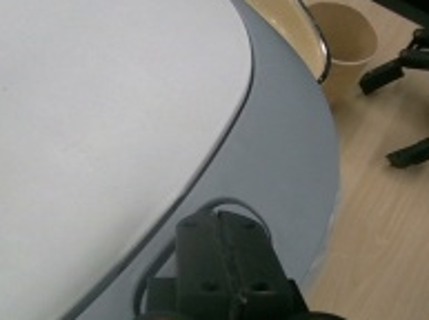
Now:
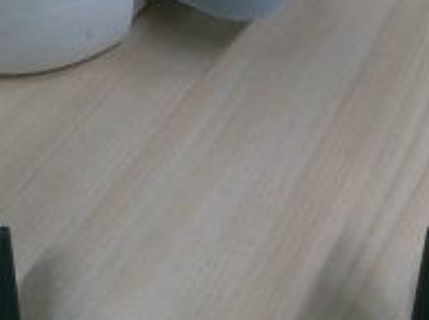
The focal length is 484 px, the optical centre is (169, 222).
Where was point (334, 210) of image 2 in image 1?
out of view
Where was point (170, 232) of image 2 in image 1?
out of view
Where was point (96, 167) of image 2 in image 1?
out of view
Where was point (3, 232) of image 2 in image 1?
on the gripper
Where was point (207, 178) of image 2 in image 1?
out of view
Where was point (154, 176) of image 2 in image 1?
out of view
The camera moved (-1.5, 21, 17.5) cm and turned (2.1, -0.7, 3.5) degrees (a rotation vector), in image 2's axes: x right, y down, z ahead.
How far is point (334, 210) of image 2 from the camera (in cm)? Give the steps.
Same point in image 1: out of view, so can't triangulate
Depth ~ 12.5 cm
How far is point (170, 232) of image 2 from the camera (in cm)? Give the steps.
Same point in image 1: out of view, so can't triangulate
Depth ~ 11.9 cm
